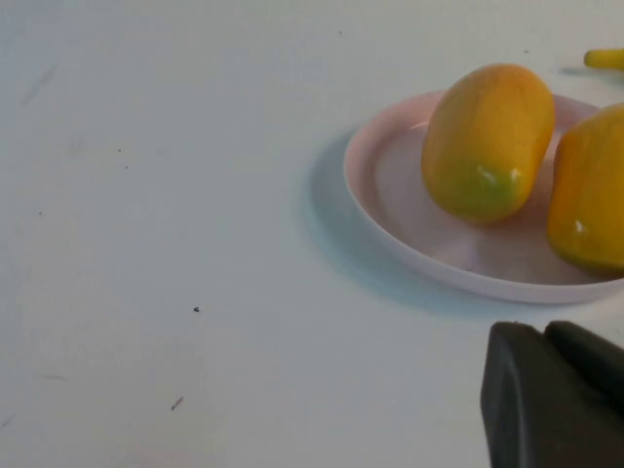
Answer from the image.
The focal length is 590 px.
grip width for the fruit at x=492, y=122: 6.3 cm
